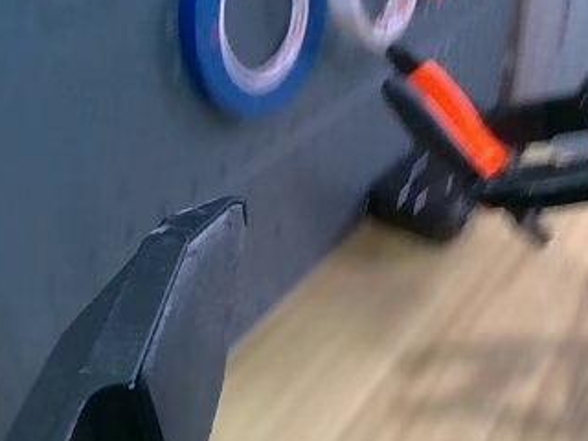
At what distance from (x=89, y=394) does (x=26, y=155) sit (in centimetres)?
26.5

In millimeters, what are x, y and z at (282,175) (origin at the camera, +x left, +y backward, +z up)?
(7, -494, 31)

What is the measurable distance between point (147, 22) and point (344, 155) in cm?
23.0

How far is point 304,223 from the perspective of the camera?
0.54m

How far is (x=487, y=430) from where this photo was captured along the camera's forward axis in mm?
432

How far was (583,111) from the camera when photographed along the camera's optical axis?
1.187ft

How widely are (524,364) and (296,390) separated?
0.15 m

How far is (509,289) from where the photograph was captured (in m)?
0.54

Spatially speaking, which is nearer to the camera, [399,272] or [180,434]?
[180,434]

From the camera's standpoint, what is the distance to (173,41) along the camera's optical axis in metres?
0.38

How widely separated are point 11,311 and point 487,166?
236mm

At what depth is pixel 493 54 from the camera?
775 mm

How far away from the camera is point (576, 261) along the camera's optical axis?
1.842 ft

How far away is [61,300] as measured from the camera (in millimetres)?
368

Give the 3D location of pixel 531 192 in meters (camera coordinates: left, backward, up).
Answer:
(-0.119, -0.351, 0.014)

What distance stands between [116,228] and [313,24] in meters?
0.17

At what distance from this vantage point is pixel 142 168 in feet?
1.26

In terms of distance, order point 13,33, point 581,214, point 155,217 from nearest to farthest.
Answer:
point 13,33
point 155,217
point 581,214

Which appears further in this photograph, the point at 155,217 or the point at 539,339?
the point at 539,339

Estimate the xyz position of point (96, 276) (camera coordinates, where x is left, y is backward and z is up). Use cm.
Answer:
(9.8, -38.3, -2.8)

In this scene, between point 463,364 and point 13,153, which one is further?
point 463,364

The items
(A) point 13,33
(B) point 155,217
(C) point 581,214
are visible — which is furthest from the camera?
(C) point 581,214

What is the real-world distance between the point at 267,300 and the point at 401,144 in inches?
7.99
